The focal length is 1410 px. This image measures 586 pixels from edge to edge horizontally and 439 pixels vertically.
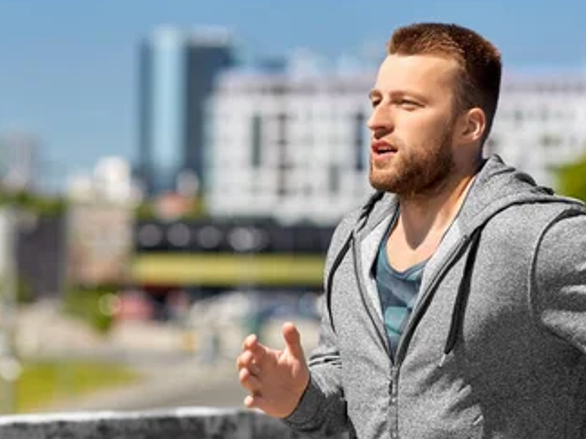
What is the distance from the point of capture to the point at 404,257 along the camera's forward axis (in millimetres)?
2872

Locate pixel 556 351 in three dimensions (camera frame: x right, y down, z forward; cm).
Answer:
(51, 26, 273)

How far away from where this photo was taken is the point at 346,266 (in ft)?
9.82

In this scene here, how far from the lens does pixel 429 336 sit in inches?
107

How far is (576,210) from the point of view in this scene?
2.70m

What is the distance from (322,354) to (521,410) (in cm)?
56

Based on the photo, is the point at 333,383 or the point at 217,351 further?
the point at 217,351

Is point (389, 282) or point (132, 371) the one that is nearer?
point (389, 282)

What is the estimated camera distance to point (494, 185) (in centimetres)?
280

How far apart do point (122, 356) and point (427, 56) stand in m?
78.2

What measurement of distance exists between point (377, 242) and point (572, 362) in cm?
48

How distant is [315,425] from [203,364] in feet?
233

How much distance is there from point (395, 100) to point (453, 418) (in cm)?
65

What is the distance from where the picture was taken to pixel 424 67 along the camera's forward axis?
279 cm

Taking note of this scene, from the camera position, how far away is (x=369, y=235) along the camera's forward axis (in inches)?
118

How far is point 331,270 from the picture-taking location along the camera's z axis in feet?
9.99

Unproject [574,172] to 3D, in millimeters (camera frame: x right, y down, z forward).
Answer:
(10458, -1752, 52103)

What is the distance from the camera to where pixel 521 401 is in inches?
107

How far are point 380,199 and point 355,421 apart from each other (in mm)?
511

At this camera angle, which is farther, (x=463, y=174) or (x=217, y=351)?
(x=217, y=351)

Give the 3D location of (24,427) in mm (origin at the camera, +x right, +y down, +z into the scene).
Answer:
(-660, 512, 3466)
